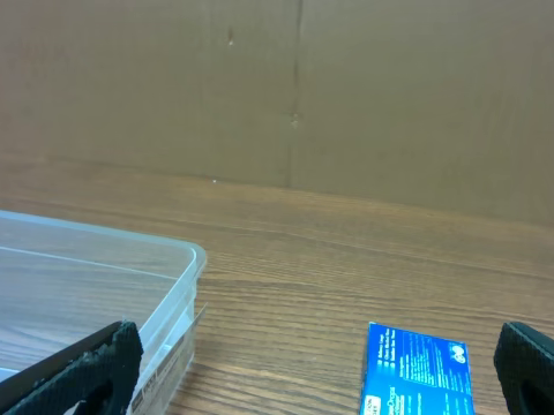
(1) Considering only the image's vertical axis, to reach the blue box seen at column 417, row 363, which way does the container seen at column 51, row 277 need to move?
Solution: Down.
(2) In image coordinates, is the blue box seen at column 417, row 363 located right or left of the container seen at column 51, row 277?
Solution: Right.
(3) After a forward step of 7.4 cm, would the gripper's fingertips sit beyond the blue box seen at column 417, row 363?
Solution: No.
